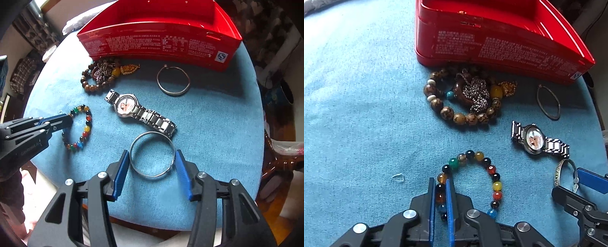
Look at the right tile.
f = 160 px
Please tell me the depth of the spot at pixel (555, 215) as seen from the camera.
I'd estimate 13.1 centimetres.
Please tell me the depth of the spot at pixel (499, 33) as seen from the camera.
I'd estimate 12.7 centimetres.
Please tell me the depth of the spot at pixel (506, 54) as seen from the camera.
I'd estimate 15.3 centimetres.
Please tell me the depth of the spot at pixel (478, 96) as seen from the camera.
I'd estimate 14.5 centimetres.
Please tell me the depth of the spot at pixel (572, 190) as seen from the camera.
I'd estimate 14.7 centimetres.
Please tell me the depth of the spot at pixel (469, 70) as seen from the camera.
I'd estimate 16.0 centimetres.
